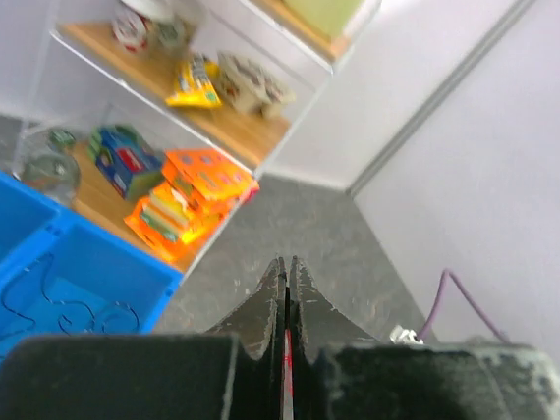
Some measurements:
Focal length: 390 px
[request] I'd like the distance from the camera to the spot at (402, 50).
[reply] 88.5 centimeters.
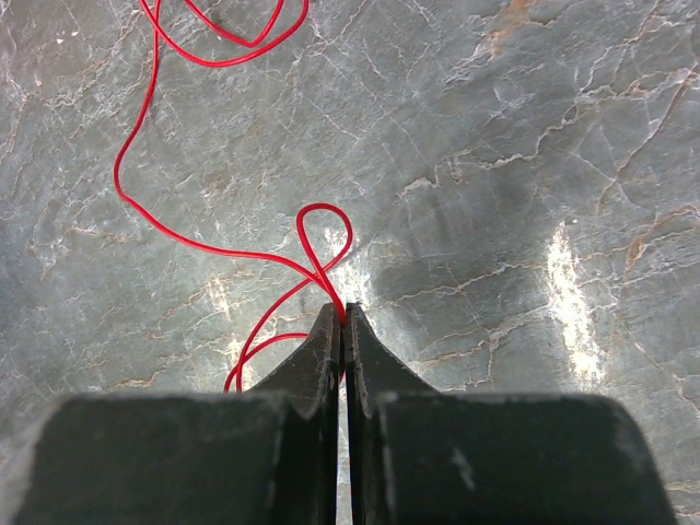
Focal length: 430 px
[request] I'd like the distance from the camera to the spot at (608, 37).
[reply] 13.1 centimeters.
